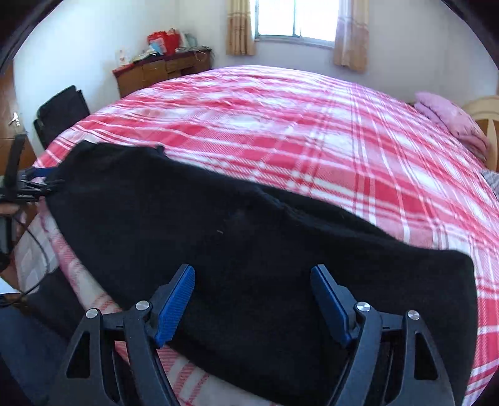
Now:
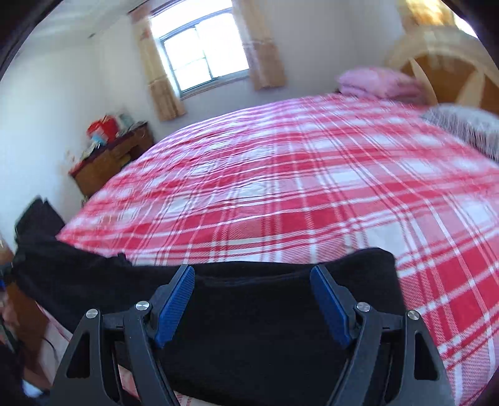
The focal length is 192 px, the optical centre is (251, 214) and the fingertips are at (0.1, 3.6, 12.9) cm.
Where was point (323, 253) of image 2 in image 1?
[414, 238]
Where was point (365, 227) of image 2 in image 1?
[447, 233]
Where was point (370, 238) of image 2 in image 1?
[450, 245]
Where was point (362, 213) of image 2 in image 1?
[443, 219]
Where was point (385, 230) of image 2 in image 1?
[460, 244]
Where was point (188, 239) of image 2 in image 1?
[259, 157]
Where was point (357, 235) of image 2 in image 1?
[442, 236]
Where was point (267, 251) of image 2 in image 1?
[359, 209]
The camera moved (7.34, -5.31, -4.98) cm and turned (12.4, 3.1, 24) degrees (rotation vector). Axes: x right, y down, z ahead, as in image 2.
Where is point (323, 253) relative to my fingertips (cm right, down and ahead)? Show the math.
Match in image 1: (414, 238)
Lens distortion: too large to triangulate
Depth by eye ≈ 18.7 cm
Right of the camera ≈ 7.6 cm
Down from the camera ≈ 4.0 cm
Offset = (right, down, depth) − fingertips = (7.6, 4.0, 18.7) − (0.1, 3.6, 12.9) = (7.5, 0.4, 5.8) cm
Is that point where the fingertips would close? no
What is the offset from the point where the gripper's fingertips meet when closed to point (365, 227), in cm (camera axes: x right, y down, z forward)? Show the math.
Match in image 1: (447, 233)
Lens distortion: too large to triangulate
Depth by eye ≈ 18.4 cm
Right of the camera ≈ 12.6 cm
Down from the camera ≈ 1.4 cm
Offset = (right, down, depth) − fingertips = (12.6, 1.4, 18.4) − (0.1, 3.6, 12.9) = (12.5, -2.2, 5.5) cm
Is that point where the fingertips would close? no
